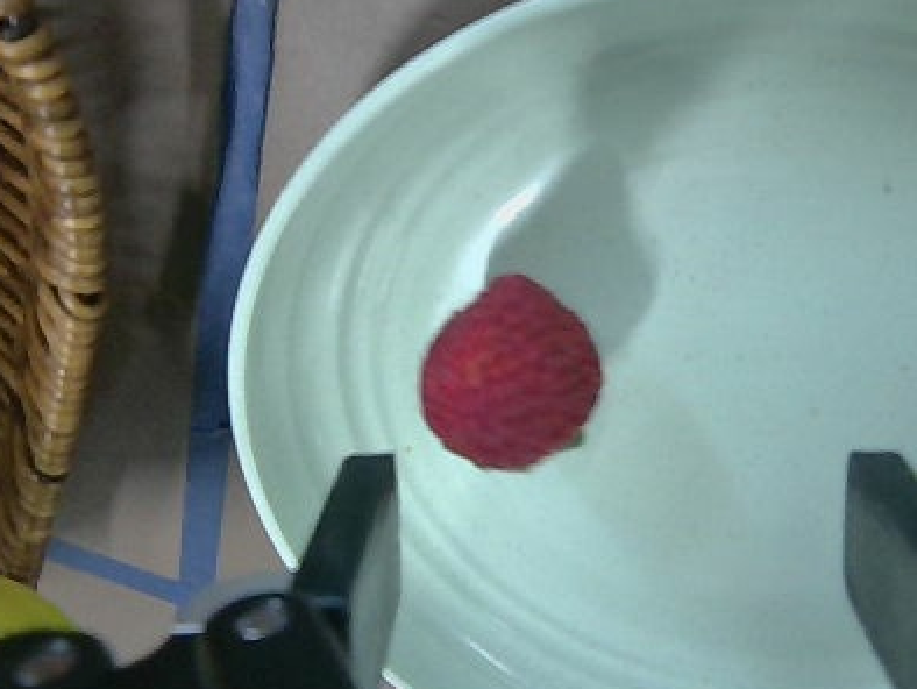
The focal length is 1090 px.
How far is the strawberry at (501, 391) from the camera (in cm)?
18.6
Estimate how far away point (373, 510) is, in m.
0.134
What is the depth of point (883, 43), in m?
0.151
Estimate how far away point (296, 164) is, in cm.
20.2
